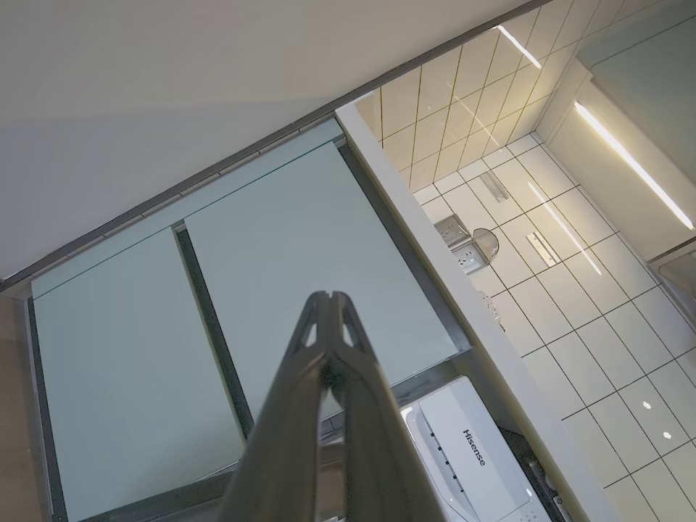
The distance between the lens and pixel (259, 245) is 67.9 cm.
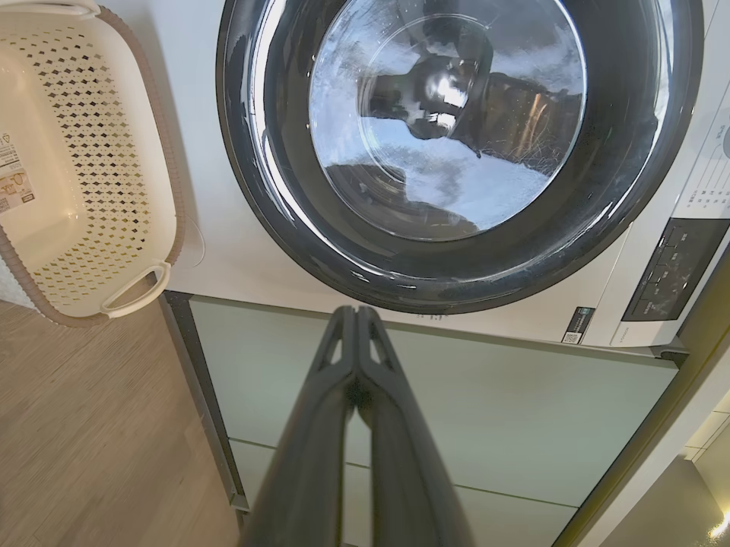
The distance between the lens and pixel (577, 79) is 39.0 cm.
